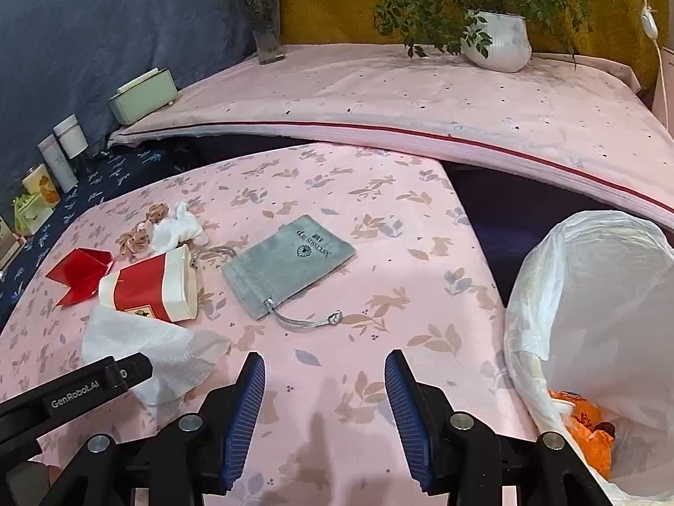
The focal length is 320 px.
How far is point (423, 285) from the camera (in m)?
0.226
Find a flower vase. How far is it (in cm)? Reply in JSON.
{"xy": [265, 31], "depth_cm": 84.2}
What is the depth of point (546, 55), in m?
0.553
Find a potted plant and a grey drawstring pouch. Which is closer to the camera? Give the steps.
Potted plant: pixel (499, 36), depth ≈ 43.2 cm
Grey drawstring pouch: pixel (291, 260), depth ≈ 26.6 cm
Compare the depths: 26.6 < 43.2
Answer: grey drawstring pouch
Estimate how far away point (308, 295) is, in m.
0.244
